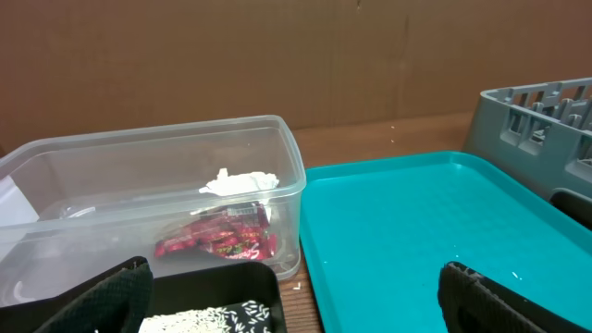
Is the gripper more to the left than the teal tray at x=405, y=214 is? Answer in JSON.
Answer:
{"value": true}
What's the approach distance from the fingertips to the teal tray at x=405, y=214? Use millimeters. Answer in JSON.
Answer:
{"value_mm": 242}
